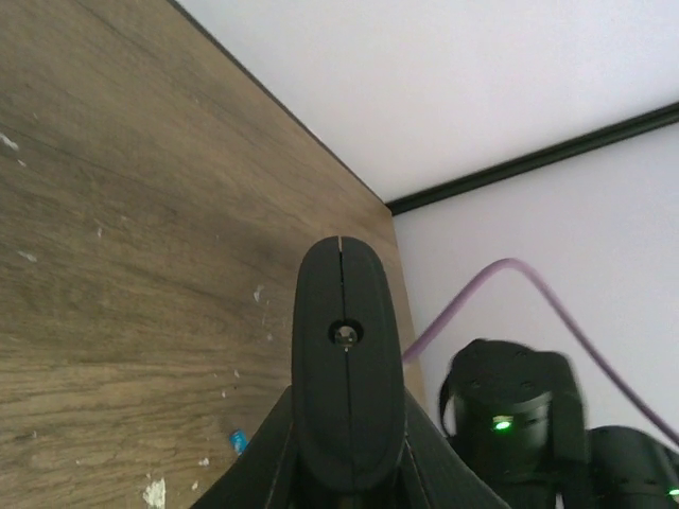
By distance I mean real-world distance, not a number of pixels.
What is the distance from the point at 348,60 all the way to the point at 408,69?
9.3 centimetres

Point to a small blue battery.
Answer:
[239, 439]

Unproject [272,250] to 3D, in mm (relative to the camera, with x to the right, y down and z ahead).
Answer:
(-80, -8, 462)

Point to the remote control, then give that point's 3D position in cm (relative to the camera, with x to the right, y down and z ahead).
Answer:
(349, 351), at (0.1, 1.4, 6.1)

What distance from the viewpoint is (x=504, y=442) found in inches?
8.75

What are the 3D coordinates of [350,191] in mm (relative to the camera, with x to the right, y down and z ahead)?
(12, -119, 742)

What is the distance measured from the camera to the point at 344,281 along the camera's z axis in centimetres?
6.7

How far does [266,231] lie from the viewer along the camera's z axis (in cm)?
46.5

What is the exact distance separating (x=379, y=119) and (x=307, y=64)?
0.567ft

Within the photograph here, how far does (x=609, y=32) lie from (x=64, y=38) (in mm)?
667

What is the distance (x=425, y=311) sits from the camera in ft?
2.922

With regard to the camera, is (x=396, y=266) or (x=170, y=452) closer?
(x=170, y=452)

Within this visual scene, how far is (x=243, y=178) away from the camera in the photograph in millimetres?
453

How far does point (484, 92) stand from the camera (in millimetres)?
668

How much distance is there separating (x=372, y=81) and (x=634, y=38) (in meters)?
0.389

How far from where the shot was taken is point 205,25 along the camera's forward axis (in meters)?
0.492

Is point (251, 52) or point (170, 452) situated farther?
point (251, 52)

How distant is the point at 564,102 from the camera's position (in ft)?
2.361

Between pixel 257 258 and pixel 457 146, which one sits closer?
pixel 257 258
